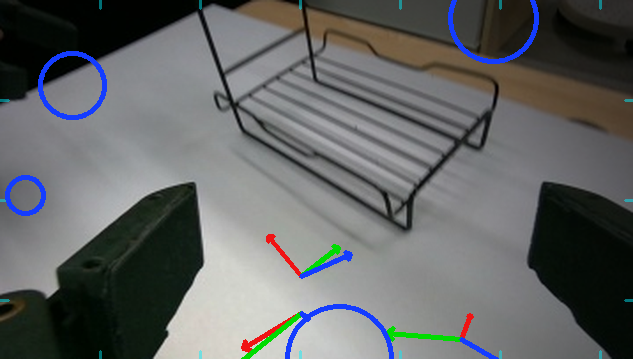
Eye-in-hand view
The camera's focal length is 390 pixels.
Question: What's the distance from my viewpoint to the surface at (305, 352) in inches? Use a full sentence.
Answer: The z-distance from the camera to the surface at (305, 352) is 8.9 in.

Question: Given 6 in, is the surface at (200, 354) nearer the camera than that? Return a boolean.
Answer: False

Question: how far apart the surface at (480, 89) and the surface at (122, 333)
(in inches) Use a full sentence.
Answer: A straight line from the surface at (480, 89) to the surface at (122, 333) would be 16.3 in long.

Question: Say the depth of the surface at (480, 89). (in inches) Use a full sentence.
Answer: The surface at (480, 89) appears at a camera distance of 15.8 in.

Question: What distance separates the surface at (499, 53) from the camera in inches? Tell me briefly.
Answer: The surface at (499, 53) sits 59.8 in from the camera.

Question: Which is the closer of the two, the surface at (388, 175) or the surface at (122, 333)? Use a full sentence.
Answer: Between the surface at (122, 333) and the surface at (388, 175), the nearer to the camera turns out to be the surface at (122, 333).

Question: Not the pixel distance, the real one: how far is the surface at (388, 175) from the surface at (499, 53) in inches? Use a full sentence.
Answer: The direct distance between the surface at (388, 175) and the surface at (499, 53) works out to 58.1 in.

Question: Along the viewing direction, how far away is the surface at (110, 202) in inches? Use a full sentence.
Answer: Along the camera's viewing axis, the surface at (110, 202) is 13.4 in out.

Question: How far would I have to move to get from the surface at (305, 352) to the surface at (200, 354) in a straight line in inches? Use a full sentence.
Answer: The distance from the surface at (305, 352) to the surface at (200, 354) is 2.5 in.

